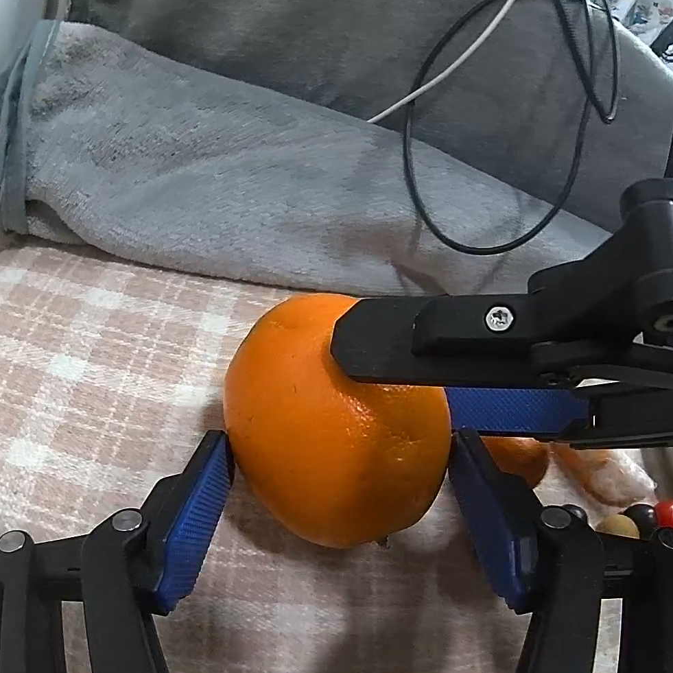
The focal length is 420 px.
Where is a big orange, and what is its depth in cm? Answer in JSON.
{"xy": [344, 459], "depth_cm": 9.4}
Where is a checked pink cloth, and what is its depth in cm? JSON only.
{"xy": [58, 379], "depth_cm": 12.9}
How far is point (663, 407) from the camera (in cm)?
10.2
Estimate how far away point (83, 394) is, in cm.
13.0
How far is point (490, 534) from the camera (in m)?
0.08
